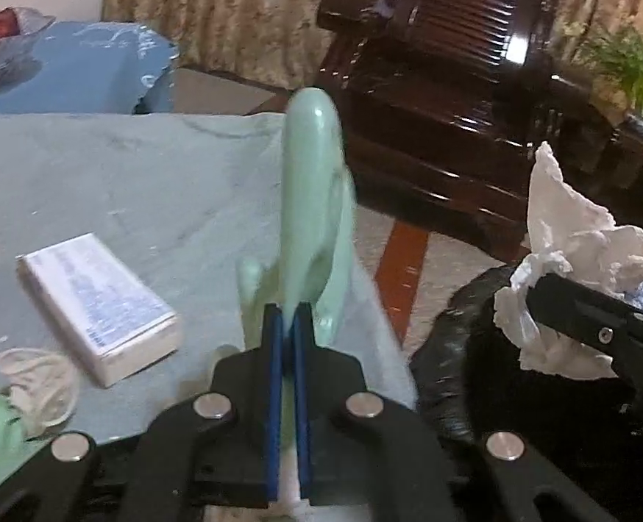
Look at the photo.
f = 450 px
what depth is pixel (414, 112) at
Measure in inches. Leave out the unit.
48.5
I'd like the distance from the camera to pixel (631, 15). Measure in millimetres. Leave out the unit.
1380
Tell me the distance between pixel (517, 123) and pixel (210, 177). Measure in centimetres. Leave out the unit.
122.6
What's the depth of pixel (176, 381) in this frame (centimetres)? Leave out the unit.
25.5
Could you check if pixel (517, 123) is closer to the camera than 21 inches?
No
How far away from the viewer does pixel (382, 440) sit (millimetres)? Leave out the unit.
73
